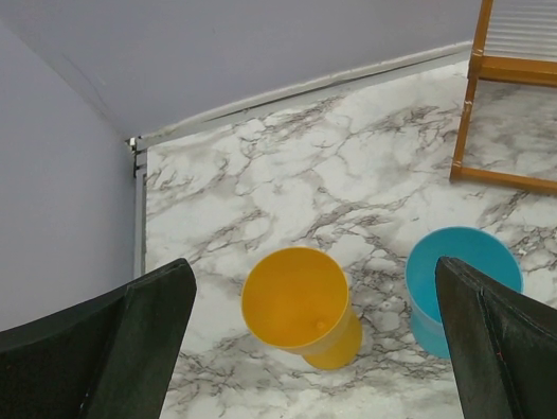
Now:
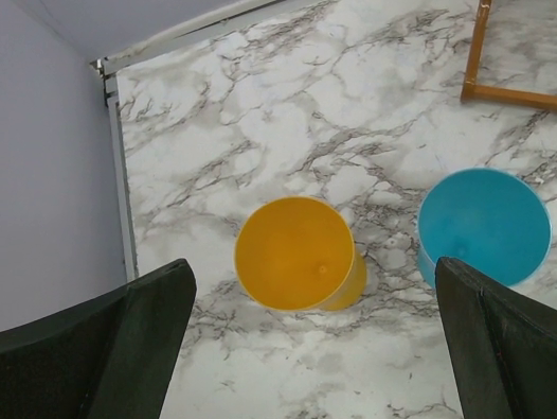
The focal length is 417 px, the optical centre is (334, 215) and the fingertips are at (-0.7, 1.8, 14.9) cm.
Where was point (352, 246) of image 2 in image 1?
[347, 292]
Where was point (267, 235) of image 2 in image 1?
[271, 283]
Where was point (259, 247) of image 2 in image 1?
[263, 293]
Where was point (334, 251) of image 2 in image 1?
[331, 308]
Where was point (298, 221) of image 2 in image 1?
[299, 272]
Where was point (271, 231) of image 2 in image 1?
[275, 280]
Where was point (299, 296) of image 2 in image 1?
[296, 339]
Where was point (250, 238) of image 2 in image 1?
[255, 283]
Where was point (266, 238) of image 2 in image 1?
[270, 285]
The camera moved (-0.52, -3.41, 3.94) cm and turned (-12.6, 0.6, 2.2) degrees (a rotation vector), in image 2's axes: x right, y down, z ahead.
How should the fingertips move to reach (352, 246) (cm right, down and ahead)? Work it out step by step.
In image 1: (347, 292)
Lens distortion: small
Corrected for the turn = (347, 292) rotated by (12.6, -0.6, -2.2) degrees = (344, 199)
Parallax in y = 199 - 246 = -47 px
Pixels from centre = 199 - 215 = -16 px
Depth = (focal length * move down - pixels from centre * move ahead) / parallax = (417 * (-3.41) - (-16) * 3.94) / (-47) = (-1421.97 - (-63.04)) / (-47) = -1358.93 / (-47) = 28.9 cm
Right of the camera = (x - centre x) * depth / focal length = (352 - 334) * 28.9 / 417 = 1.2 cm
Down from the camera = (y - centre y) * depth / focal length = (246 - 215) * 28.9 / 417 = 2.1 cm
Offset = (right, down, depth) - fingertips = (1.2, 2.1, 28.9) - (-0.7, 1.8, 14.9) = (1.9, 0.3, 14.0) cm
Would closing now pinch that exact spot? no
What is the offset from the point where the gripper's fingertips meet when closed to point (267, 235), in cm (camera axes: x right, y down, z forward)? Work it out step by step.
In image 1: (271, 283)
Lens distortion: small
Corrected for the turn = (271, 283) rotated by (12.6, -0.6, -2.2) degrees = (268, 193)
Parallax in y = 193 - 235 = -42 px
Pixels from centre = 193 - 215 = -22 px
Depth = (focal length * move down - pixels from centre * move ahead) / parallax = (417 * (-3.41) - (-22) * 3.94) / (-42) = (-1421.97 - (-86.68)) / (-42) = -1335.29 / (-42) = 31.8 cm
Right of the camera = (x - centre x) * depth / focal length = (267 - 334) * 31.8 / 417 = -5.1 cm
Down from the camera = (y - centre y) * depth / focal length = (235 - 215) * 31.8 / 417 = 1.5 cm
Offset = (right, down, depth) - fingertips = (-5.1, 1.5, 31.8) - (-0.7, 1.8, 14.9) = (-4.4, -0.3, 16.9) cm
Would closing now pinch that exact spot? no
